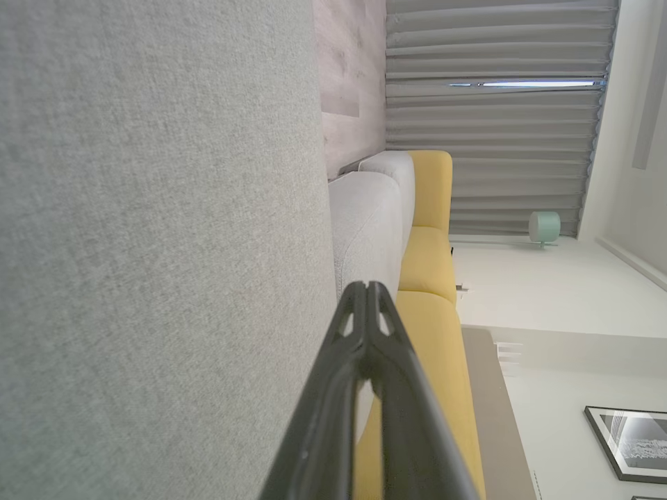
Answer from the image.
From the viewpoint of this photo, the surface at <240, 123> is 19.2 cm away.
The range from the camera to the surface at <529, 360> is 190.1 cm.
The surface at <573, 199> is at a depth of 328.9 cm.
The surface at <559, 144> and the surface at <89, 181> differ in depth, and the closer of them is the surface at <89, 181>.
Between the surface at <573, 199> and the surface at <559, 144>, the distance is 59.6 cm.
Measured in 3D, the distance from the surface at <529, 360> to the surface at <208, 296> is 221.9 cm.
Looking through the camera, the surface at <208, 296> is about 16.6 cm away.
